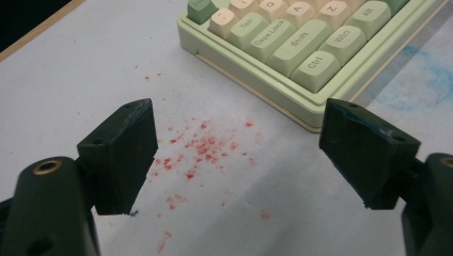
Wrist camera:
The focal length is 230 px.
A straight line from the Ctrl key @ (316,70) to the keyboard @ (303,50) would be 0.7 inches long.
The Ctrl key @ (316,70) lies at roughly 4.9 inches from the camera.
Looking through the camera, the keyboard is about 5.2 inches away.
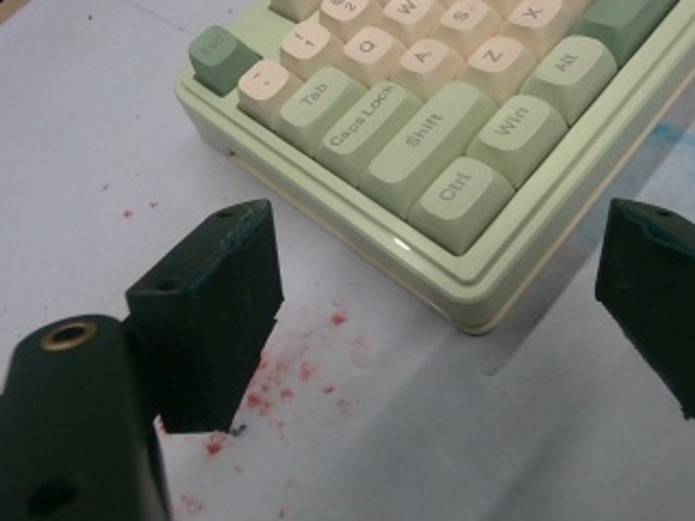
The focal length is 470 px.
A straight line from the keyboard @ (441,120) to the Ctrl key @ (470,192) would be 1.0 inches long.
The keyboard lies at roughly 5.0 inches from the camera.
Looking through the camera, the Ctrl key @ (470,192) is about 4.5 inches away.
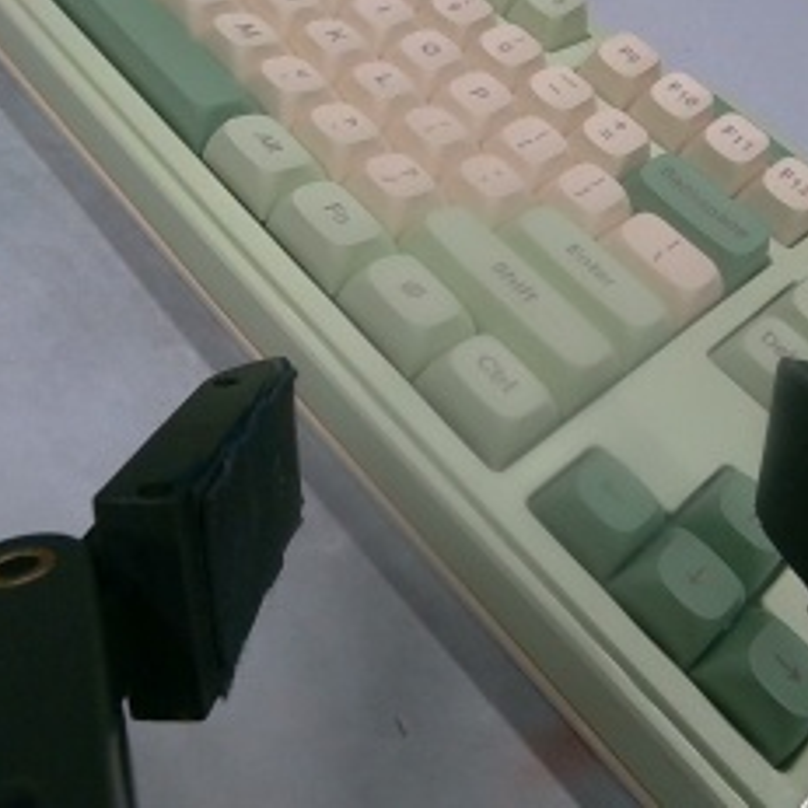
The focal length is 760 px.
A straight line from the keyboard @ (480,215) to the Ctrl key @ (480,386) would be 1.9 inches long.
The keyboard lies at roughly 6.5 inches from the camera.
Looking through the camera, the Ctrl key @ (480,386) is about 5.3 inches away.
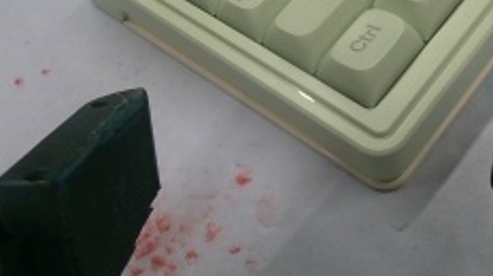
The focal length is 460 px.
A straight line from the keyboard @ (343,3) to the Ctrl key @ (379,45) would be 0.7 inches long.
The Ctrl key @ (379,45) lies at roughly 4.3 inches from the camera.
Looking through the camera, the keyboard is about 4.6 inches away.
